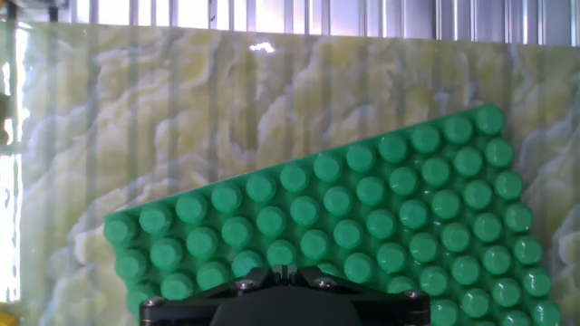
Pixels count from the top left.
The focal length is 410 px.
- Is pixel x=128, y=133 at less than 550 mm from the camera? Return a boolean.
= true
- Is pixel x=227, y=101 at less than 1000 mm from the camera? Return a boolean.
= true
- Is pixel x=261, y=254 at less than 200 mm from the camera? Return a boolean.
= false
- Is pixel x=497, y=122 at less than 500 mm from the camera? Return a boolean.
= true
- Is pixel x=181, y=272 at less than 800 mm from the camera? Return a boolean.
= true
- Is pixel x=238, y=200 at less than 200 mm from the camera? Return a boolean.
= false
